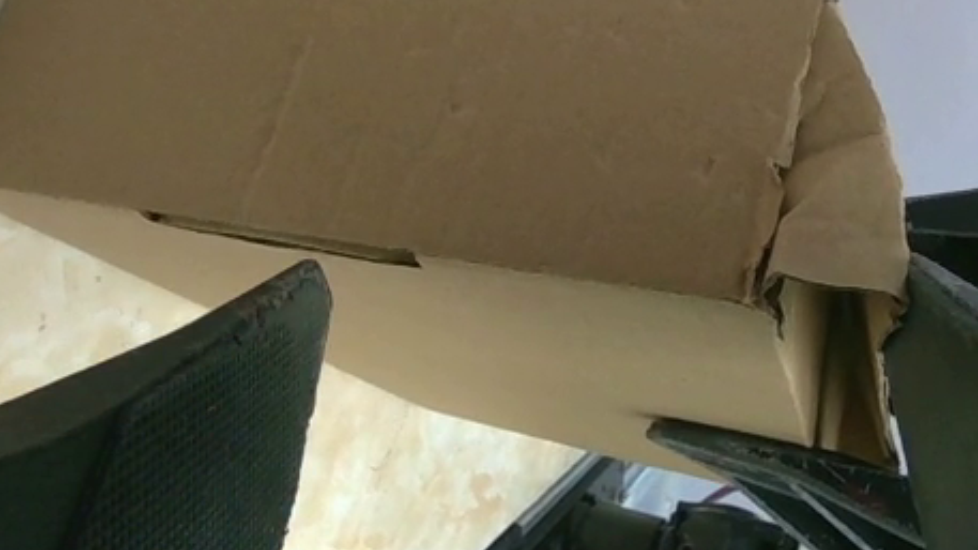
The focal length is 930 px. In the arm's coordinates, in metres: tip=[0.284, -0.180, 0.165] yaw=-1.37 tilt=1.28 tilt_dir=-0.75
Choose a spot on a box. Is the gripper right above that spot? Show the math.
Box: at (561, 146)
Where the gripper would land: (564, 272)
Offset right in the image: about 0.009 m
Offset up in the image: about 0.019 m
Image right, in the arm's axes = (cos(yaw), sin(yaw)) = (cos(-1.37), sin(-1.37)) = (0.199, -0.980)
Image up, in the arm's axes = (-sin(yaw), cos(yaw)) = (0.980, 0.199)
Move = offset right * image right + offset up * image up = 0.009 * (0.199, -0.980) + 0.019 * (0.980, 0.199) = (0.020, -0.005) m
Target = tip + move = (0.284, -0.180) + (0.020, -0.005) = (0.304, -0.185) m
Length of the move = sqrt(0.020^2 + (-0.005)^2) = 0.021 m
Lined up (within 0.02 m)? 0.021 >= 0.02, so no
